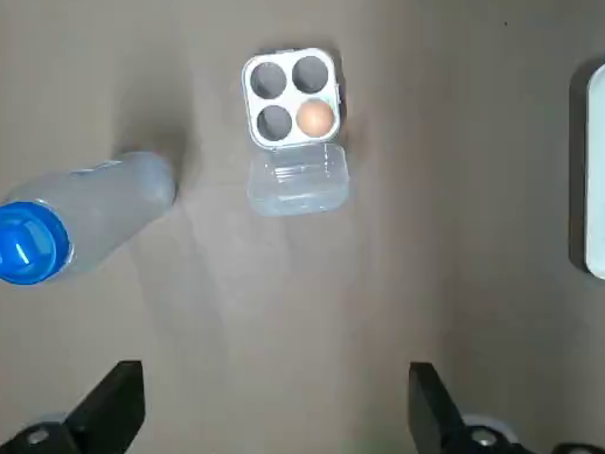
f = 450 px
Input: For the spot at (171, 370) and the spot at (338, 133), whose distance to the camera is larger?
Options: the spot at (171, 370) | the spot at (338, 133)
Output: the spot at (171, 370)
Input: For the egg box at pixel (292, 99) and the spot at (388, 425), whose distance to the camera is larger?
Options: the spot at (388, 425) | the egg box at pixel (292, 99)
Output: the spot at (388, 425)
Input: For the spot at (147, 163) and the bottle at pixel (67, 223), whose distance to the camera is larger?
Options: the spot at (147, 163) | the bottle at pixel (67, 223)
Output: the spot at (147, 163)
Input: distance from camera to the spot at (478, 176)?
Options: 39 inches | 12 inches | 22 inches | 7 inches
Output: 22 inches
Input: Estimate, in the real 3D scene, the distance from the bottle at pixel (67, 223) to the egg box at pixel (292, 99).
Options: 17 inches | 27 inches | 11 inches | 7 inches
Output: 11 inches
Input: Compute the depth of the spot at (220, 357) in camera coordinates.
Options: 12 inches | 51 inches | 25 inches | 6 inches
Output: 25 inches
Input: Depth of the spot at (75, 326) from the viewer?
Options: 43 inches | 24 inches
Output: 24 inches
